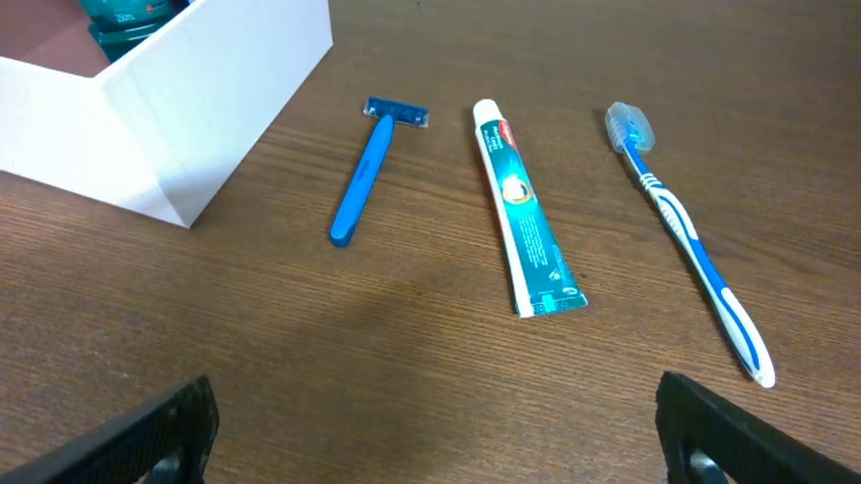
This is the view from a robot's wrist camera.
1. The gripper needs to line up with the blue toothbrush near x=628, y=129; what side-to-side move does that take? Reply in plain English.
The off-center distance of the blue toothbrush near x=628, y=129 from the gripper centerline is 13.1 cm right.
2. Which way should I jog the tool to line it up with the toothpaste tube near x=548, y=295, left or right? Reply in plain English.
In the photo, the toothpaste tube near x=548, y=295 is found to the right of the gripper.
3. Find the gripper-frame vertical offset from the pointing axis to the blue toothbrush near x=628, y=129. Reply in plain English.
In the wrist view, the vertical jog that puts the tool tip in line with the blue toothbrush near x=628, y=129 is 1.9 cm up.
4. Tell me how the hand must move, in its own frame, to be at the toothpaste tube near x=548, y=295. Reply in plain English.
In the end effector's own frame, reaching the toothpaste tube near x=548, y=295 takes a move of 5.9 cm right, 4.3 cm down and 11.4 cm forward.
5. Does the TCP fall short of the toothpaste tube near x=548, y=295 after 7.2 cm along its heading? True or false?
True.
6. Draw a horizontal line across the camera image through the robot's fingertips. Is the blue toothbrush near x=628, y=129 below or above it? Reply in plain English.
The blue toothbrush near x=628, y=129 appears above the robot's fingertips in the camera image.
